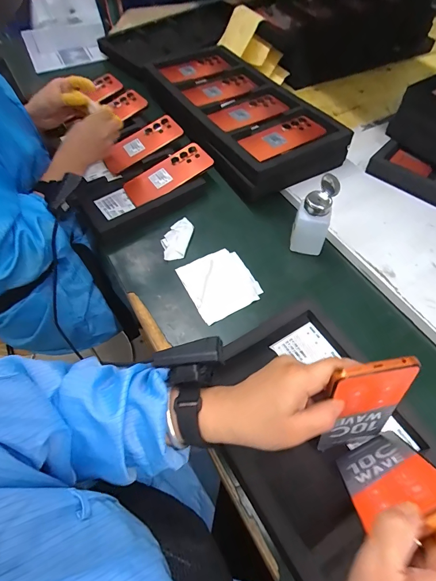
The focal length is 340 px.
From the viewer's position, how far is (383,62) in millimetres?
798

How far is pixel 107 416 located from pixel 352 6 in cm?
86.6

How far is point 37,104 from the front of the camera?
20.36 inches

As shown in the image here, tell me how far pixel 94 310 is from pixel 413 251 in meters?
0.598

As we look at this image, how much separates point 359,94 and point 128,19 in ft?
1.732

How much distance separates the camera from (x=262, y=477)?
1.290ft

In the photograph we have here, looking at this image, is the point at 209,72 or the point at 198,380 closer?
the point at 198,380

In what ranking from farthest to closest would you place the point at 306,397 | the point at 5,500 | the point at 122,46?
the point at 122,46 > the point at 306,397 > the point at 5,500

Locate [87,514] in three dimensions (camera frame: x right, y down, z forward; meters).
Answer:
(-0.102, 0.175, 0.263)

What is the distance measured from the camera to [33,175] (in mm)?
472

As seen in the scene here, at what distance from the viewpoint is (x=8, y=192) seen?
421 millimetres

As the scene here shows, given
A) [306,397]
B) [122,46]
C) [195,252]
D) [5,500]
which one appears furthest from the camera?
[122,46]

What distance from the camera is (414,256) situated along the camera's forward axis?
0.538 metres

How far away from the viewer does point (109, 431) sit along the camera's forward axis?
296mm

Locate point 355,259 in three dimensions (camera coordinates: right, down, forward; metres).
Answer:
(0.217, -0.048, 0.530)

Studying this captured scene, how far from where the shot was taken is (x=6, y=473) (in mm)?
239

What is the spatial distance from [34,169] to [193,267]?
0.875ft

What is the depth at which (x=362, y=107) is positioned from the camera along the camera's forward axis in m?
0.746

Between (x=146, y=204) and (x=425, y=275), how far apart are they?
461 millimetres

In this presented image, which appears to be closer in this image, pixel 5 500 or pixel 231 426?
pixel 5 500

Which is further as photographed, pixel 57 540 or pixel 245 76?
pixel 245 76

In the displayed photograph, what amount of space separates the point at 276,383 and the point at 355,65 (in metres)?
0.824

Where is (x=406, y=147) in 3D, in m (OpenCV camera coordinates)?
(0.340, -0.258, 0.608)
